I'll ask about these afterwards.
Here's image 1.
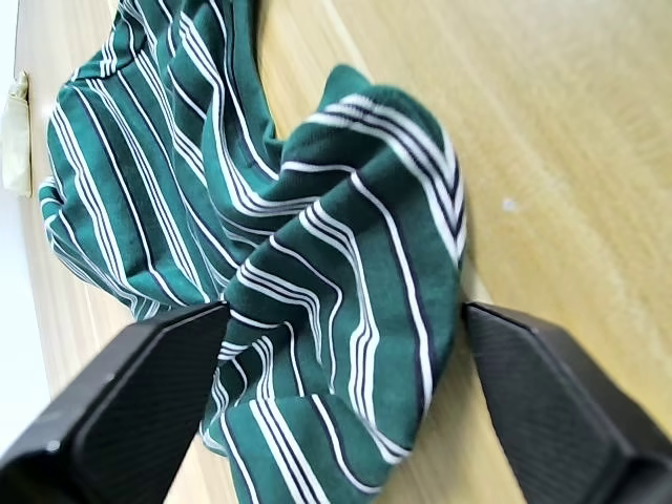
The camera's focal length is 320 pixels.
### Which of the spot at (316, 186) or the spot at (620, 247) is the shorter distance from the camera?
The spot at (620, 247) is nearer the lens.

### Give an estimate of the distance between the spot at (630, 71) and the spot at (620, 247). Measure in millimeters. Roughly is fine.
They're about 42mm apart.

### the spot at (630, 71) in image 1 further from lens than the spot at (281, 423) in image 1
no

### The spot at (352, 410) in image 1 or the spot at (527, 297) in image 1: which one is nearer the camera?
The spot at (527, 297) in image 1 sits closer.

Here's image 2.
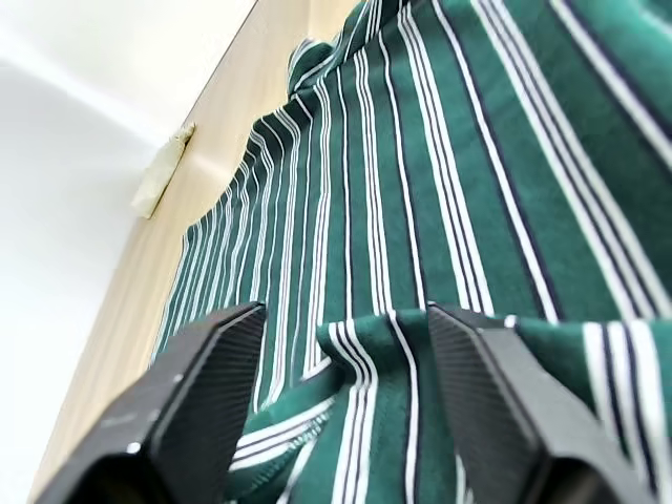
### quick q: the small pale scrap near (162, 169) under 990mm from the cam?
yes

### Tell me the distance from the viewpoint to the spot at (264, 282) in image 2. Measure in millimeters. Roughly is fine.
The depth is 229mm.

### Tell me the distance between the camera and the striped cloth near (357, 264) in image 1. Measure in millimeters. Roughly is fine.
Looks like 106mm.

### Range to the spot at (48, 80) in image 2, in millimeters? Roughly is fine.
Depth: 740mm.

